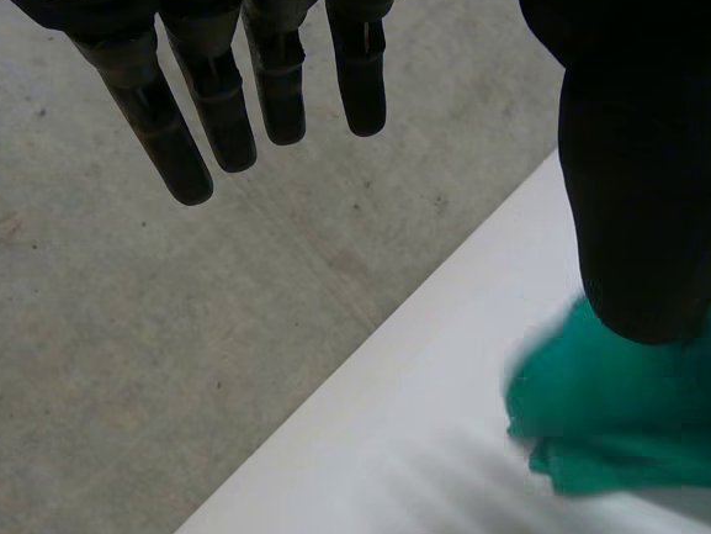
Prompt: Guess how far the spot at (137, 259) is from the lens. [centimetres] Answer in JSON.
Response: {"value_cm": 61.4}

Prompt: Work out which of the spot at (551, 181) and the spot at (275, 521) is closer to the camera. Answer in JSON.
Response: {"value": "spot at (275, 521)"}

Prompt: Give an estimate of the distance between the spot at (137, 259) and the spot at (319, 374). [centimetres] Answer in JSON.
Response: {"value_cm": 28.4}

Prompt: Report the depth value at the spot at (288, 160). [centimetres] Answer in JSON.
Response: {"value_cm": 68.1}

Prompt: For this image, determine the depth of the spot at (109, 230). [centimetres] Answer in JSON.
Response: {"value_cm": 60.5}

Prompt: What's the depth to the spot at (319, 374) in centimetres? Answer in JSON.
Response: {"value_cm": 68.2}

